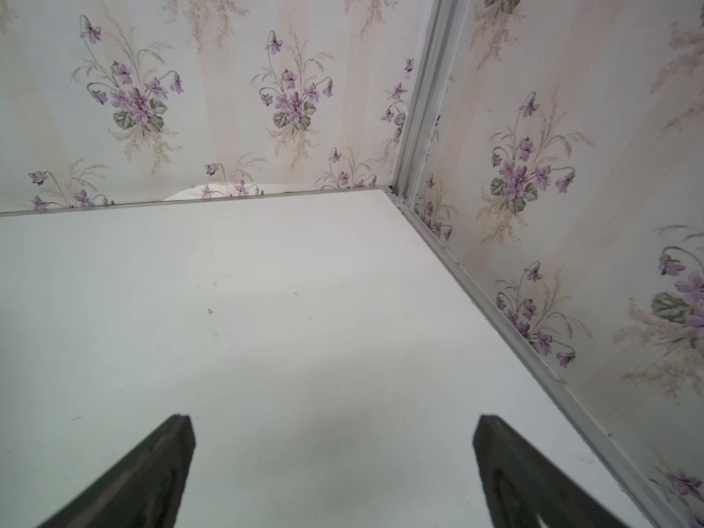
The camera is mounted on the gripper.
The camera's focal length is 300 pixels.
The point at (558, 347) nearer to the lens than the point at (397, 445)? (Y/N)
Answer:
N
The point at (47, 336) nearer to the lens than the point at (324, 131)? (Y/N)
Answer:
Y
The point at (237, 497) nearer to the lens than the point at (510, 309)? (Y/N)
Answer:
Y
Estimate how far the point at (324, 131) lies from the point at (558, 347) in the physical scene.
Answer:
About 45.4 cm
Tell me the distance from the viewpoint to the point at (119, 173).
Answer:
About 43.5 cm
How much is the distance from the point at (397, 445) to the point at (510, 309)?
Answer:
About 25.2 cm
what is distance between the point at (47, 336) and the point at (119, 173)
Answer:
About 28.1 cm
